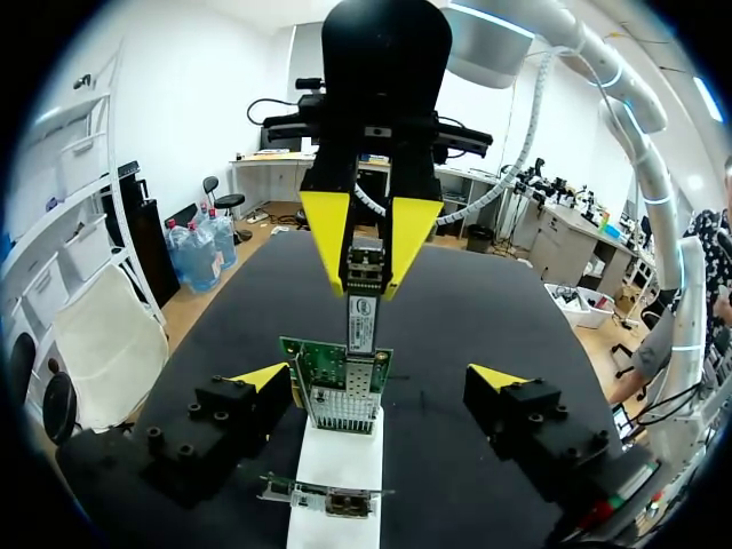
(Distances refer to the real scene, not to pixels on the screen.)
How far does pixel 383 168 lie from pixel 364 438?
2.078 m

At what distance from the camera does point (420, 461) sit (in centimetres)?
19.1

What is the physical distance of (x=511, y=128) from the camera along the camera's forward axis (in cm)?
208.0

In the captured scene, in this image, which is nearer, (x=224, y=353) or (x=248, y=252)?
(x=224, y=353)

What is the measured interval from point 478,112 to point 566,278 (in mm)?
2010

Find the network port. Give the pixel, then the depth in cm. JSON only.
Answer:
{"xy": [349, 403], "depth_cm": 16.1}

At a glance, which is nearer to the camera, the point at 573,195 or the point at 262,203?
the point at 573,195

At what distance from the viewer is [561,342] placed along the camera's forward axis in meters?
0.340

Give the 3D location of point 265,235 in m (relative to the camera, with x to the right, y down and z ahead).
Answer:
(-1.125, -0.454, 2.231)

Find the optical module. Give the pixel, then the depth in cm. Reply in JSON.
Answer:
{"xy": [363, 321], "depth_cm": 11.7}

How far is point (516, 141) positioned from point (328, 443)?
3.144 m

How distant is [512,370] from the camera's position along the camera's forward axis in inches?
11.52

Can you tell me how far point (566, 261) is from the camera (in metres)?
1.452

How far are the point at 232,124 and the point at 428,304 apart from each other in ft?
9.193

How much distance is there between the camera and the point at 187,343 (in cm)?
26.3

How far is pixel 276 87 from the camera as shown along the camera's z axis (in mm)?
2110

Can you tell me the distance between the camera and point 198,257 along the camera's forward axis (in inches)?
51.88

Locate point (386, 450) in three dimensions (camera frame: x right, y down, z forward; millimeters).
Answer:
(9, 174, 201)

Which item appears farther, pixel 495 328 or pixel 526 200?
pixel 526 200
